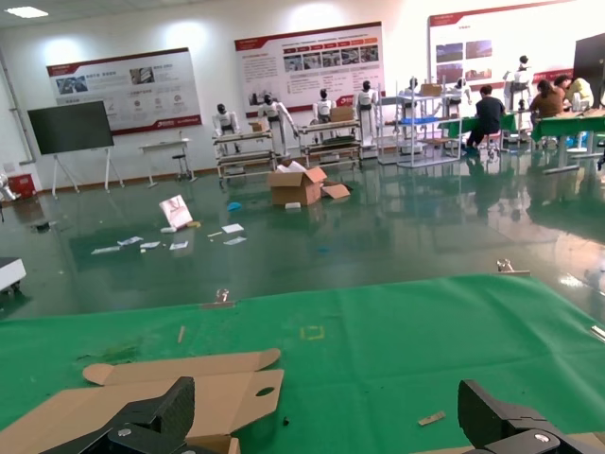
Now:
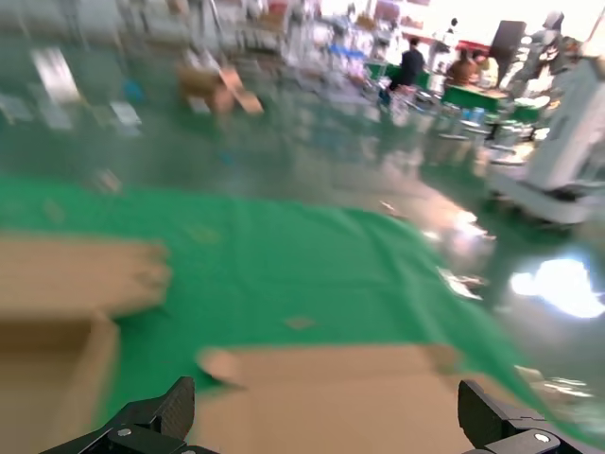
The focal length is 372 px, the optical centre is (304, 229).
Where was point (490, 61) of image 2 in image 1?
[579, 81]
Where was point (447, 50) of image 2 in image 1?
[524, 87]
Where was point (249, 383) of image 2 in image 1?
out of view
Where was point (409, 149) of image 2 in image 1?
[513, 194]
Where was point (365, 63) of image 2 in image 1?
[439, 124]
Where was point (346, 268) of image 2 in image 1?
[470, 344]
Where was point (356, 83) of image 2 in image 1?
[435, 144]
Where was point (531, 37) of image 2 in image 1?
out of view
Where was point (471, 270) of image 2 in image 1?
out of view
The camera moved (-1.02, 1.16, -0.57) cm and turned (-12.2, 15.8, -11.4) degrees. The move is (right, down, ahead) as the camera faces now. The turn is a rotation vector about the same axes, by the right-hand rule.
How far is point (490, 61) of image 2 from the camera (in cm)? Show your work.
Same point in image 1: (579, 81)
Lens distortion: small
Corrected for the turn = (579, 81) rotated by (12.2, -15.8, 11.4) degrees = (489, 59)
Shift in y = 59 - 61 = -2 px, too small to triangulate
Depth: about 528.9 cm
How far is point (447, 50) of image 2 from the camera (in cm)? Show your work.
Same point in image 1: (524, 87)
Lens distortion: small
Corrected for the turn = (524, 87) rotated by (12.2, -15.8, 11.4) degrees = (445, 50)
Shift in x = 445 - 447 = -2 px, too small to triangulate
Depth: about 624.9 cm
